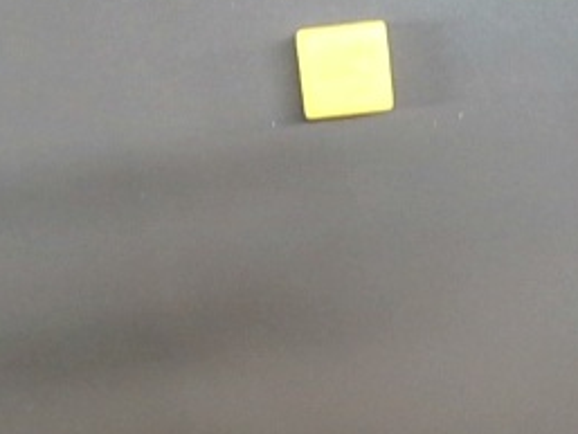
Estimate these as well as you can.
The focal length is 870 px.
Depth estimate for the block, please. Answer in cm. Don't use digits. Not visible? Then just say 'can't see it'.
Forty-nine centimetres
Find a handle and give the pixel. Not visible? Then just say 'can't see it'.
can't see it
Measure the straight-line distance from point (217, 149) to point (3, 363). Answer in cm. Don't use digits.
Twenty centimetres
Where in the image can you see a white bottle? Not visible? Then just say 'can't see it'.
can't see it
